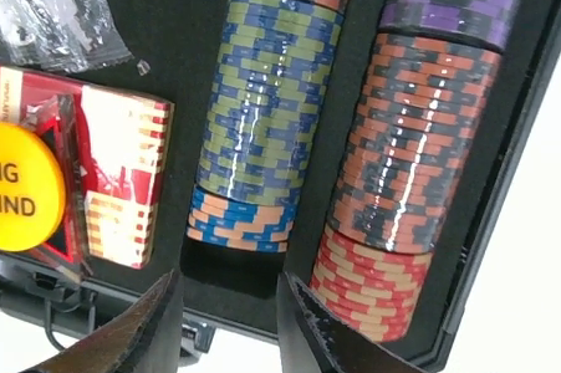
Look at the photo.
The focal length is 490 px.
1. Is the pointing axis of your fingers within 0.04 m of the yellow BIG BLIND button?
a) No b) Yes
a
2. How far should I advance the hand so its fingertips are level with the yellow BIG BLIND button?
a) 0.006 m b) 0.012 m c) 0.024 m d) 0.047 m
d
